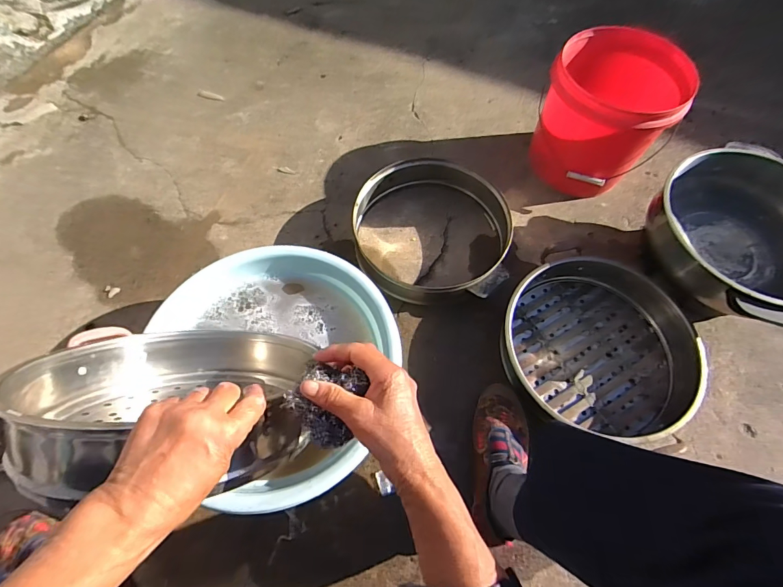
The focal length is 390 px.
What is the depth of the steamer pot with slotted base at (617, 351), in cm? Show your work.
Edge pixels: (499, 351), (705, 351)
Physical span ≈ 35.5 cm
Span in pixels = 705 − 499 = 206 px
Distance = focal length × physical span ÷ span in pixels = 390 × 35.5 ÷ 206 = 67.2 cm
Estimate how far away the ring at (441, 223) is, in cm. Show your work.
Edge pixels: (351, 230), (513, 230)
Physical span ≈ 31.8 cm
Span in pixels = 513 − 351 = 162 px
Distance = focal length × physical span ÷ span in pixels = 390 × 31.8 ÷ 162 = 76.6 cm
